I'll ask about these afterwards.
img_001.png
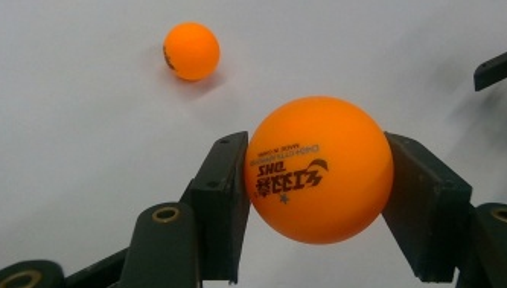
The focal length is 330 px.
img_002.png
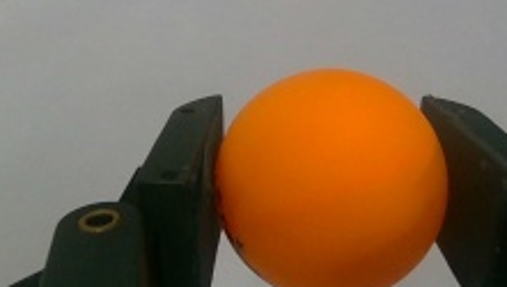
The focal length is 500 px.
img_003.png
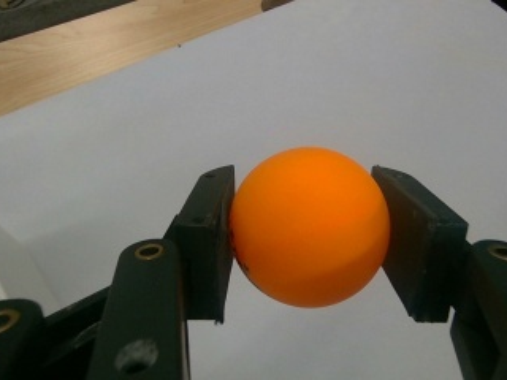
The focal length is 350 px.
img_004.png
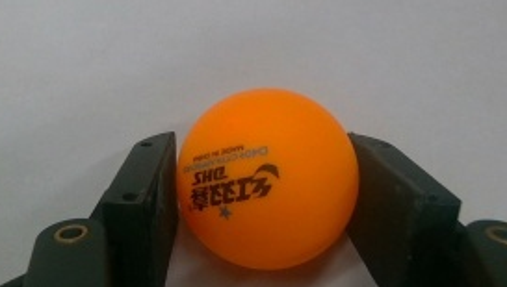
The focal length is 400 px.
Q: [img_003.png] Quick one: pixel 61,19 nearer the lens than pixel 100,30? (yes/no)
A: no
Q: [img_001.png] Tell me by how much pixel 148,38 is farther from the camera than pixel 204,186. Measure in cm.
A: 19.8 cm
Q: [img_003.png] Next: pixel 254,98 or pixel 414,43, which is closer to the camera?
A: pixel 254,98
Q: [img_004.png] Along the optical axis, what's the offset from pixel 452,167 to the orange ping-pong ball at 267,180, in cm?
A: -4.3 cm
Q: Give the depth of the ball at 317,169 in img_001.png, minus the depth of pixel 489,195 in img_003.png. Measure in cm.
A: -20.8 cm
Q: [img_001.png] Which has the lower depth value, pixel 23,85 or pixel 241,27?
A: pixel 23,85
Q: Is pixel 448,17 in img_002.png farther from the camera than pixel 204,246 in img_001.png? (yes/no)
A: yes
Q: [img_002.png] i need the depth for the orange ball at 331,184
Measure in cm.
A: 7.9 cm
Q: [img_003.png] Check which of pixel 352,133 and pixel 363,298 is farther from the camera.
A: pixel 352,133
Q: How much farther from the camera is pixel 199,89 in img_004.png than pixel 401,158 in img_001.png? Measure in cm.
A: 4.0 cm
